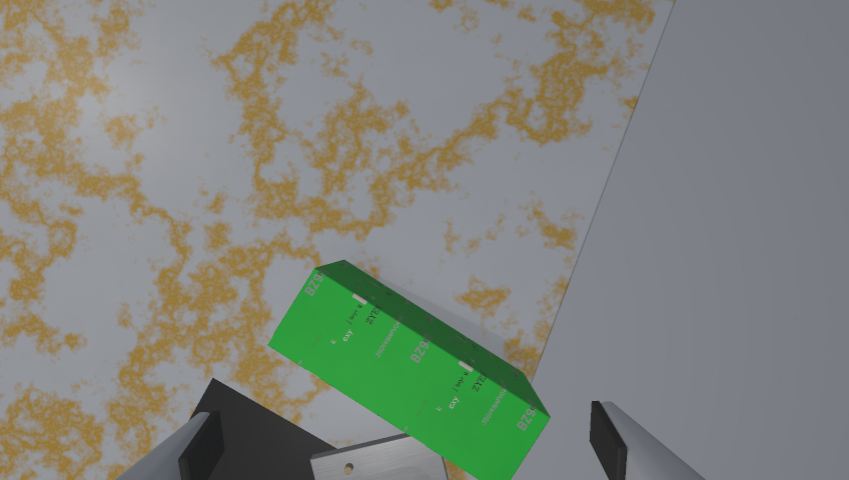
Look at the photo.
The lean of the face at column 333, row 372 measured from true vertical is 90°.
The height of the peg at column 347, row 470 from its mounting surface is 0.009 meters.
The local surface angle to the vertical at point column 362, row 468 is 90°.
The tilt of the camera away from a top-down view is 2°.
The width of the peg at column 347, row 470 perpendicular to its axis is 0.008 meters.
